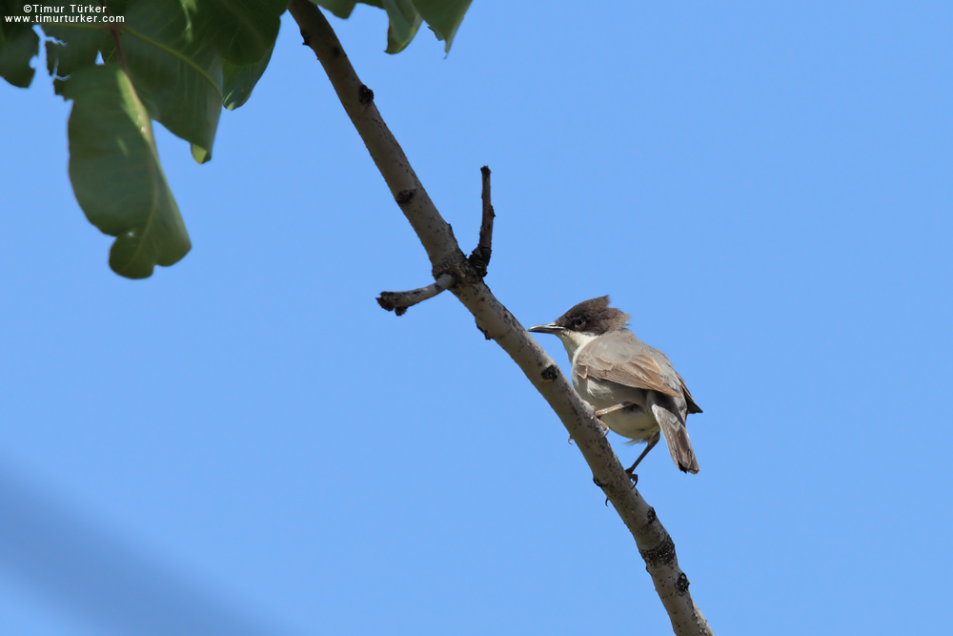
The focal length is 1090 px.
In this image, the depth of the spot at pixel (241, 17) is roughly 498 millimetres.
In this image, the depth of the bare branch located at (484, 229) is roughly 640 millimetres.
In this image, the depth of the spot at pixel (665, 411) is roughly 929 millimetres.
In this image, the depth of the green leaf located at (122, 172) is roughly 452 millimetres.
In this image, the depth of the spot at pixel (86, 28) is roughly 475 millimetres.
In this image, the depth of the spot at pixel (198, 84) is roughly 493 millimetres.
